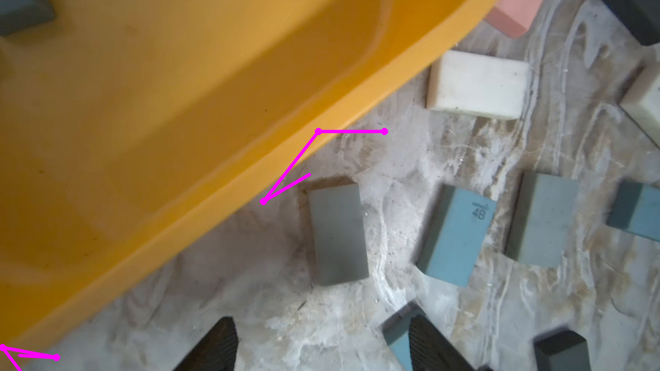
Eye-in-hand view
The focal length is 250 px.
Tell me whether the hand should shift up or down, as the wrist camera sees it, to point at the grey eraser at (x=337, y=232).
Up.
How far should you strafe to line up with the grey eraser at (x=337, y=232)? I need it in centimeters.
0.7 cm to the right.
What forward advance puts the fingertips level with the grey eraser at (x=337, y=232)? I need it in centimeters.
Approx. 3.4 cm.
